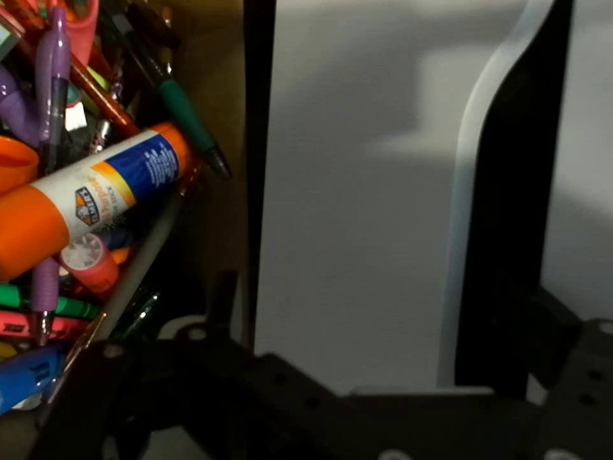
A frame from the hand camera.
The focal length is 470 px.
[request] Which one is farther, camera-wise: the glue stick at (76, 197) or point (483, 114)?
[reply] the glue stick at (76, 197)
